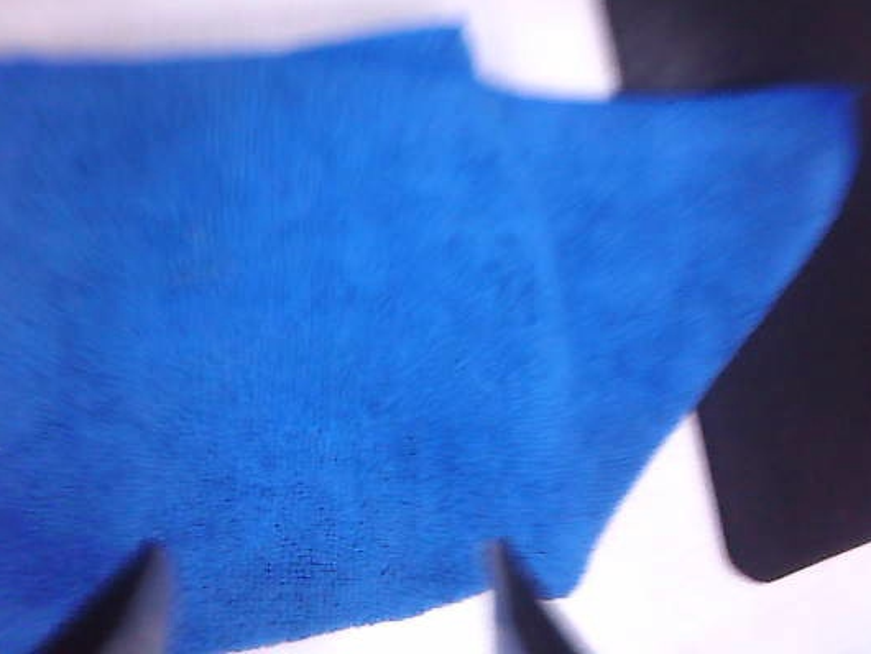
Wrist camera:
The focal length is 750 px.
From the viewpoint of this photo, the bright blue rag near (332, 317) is 212 mm away.
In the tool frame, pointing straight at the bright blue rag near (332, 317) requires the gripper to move down.
